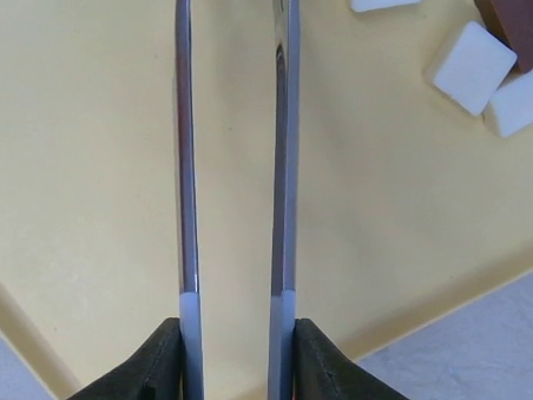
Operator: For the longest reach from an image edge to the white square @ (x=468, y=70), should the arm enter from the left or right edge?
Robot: left
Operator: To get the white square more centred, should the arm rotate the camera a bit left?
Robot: no
